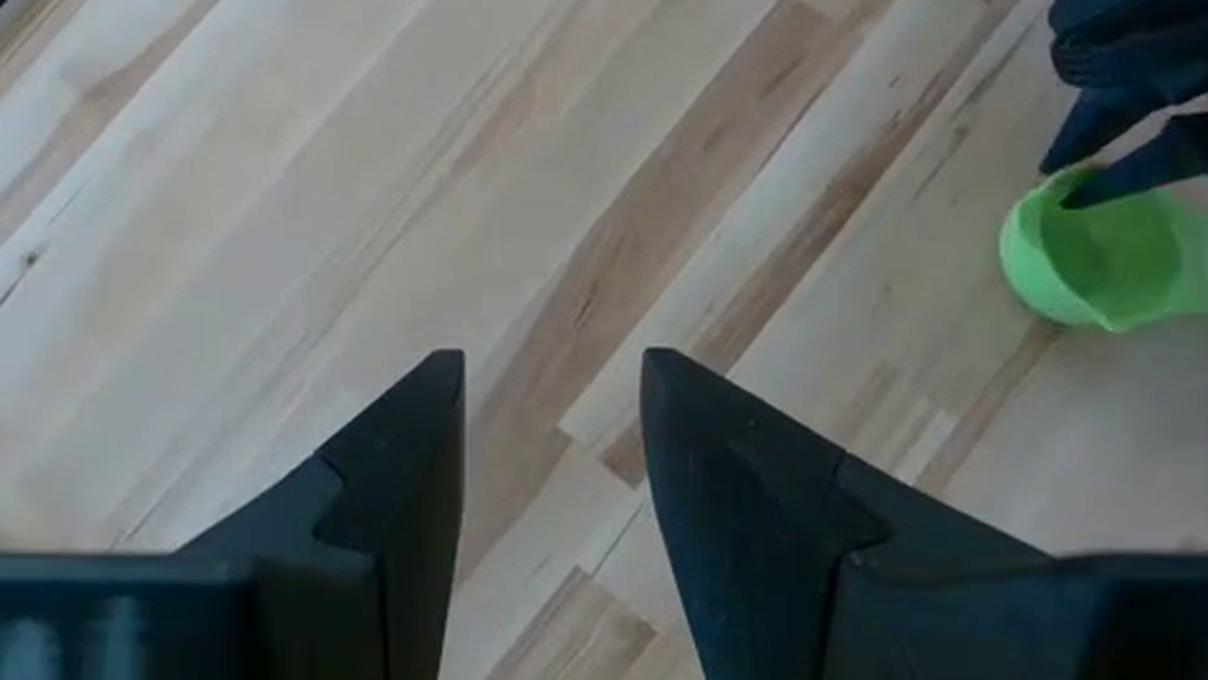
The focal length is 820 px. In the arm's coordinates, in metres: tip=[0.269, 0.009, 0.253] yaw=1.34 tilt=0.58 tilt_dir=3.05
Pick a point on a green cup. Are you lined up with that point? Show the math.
Green cup: at (1125, 264)
Going straight down, the gripper lands at: (567, 423)
Offset right in the picture ≈ 0.232 m
Offset up in the picture ≈ 0.063 m
Picture right, in the arm's axes = (cos(yaw), sin(yaw)) = (cos(1.34), sin(1.34)) = (0.229, 0.973)
Picture up, in the arm's axes = (-sin(yaw), cos(yaw)) = (-0.973, 0.229)
Move = offset right × picture right + offset up × picture up = 0.232 × (0.229, 0.973) + 0.063 × (-0.973, 0.229) = (-0.008, 0.240) m
Target = tip + move = (0.269, 0.009) + (-0.008, 0.240) = (0.261, 0.249) m
Length of the move = √((-0.008)² + 0.240²) = 0.240 m
Lined up (within 0.02 m)? 0.240 ≥ 0.02, so no
